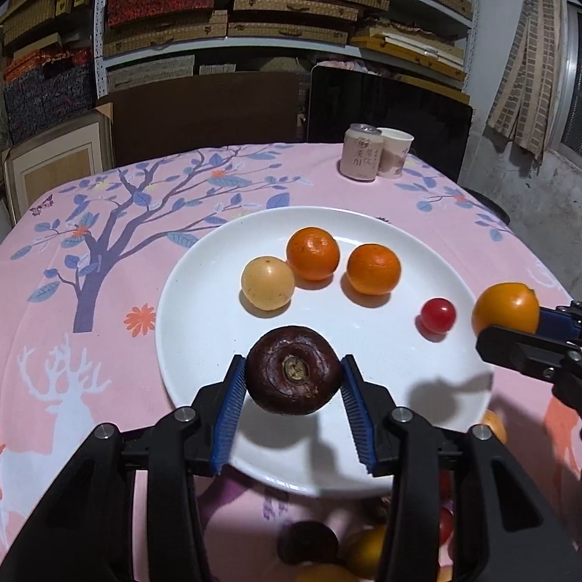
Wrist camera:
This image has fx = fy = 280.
In a depth map from this camera where larger values mean farther, would the paper cup seen at (397,142) have a larger value than the cherry tomato seen at (436,312)?
Answer: yes
Dragging the cherry tomato seen at (436,312) to the left in the image: toward the centre or away from the centre?
Answer: toward the centre
To push the pale yellow fruit seen at (267,277) away from the cherry tomato seen at (436,312), should I put my hand on the right or left side of the pale yellow fruit seen at (267,277), as seen from the camera?
Answer: right
